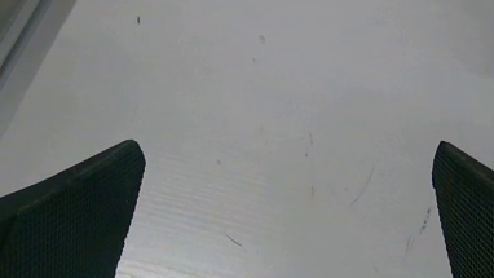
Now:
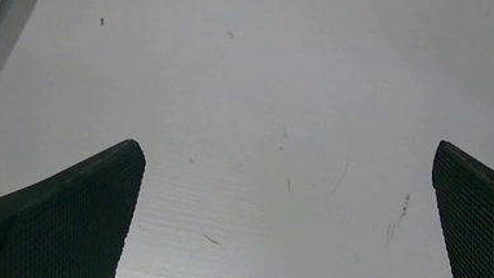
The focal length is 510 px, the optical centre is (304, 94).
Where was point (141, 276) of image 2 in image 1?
[165, 272]
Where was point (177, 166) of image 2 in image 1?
[205, 167]
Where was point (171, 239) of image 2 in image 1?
[195, 238]
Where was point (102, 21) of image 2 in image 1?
[138, 19]
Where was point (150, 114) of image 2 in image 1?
[182, 114]
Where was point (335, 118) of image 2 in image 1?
[361, 130]
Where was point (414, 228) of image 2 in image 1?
[431, 245]
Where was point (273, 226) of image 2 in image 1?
[293, 233]
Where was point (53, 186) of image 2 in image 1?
on the gripper
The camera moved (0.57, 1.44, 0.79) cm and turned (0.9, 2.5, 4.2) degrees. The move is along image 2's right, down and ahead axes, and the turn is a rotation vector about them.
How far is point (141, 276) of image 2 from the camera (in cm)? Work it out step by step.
In image 1: (165, 272)
Lens distortion: small
Corrected for the turn = (165, 272) rotated by (-0.9, -2.5, -4.2) degrees = (154, 294)
Parallax in y = 294 - 276 = 18 px
Pixels from centre = 294 - 94 = 200 px
Depth = (focal length * move down - pixels from centre * move ahead) / parallax = (510 * 1.44 - 200 * 0.79) / 18 = (734.4 - 158) / 18 = 576.4 / 18 = 32.0 cm
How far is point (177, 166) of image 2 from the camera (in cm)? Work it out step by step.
In image 1: (205, 167)
Lens distortion: small
Corrected for the turn = (205, 167) rotated by (-0.9, -2.5, -4.2) degrees = (187, 184)
Parallax in y = 184 - 166 = 18 px
Pixels from centre = 184 - 94 = 90 px
Depth = (focal length * move down - pixels from centre * move ahead) / parallax = (510 * 1.44 - 90 * 0.79) / 18 = (734.4 - 71.1) / 18 = 663.3 / 18 = 36.8 cm
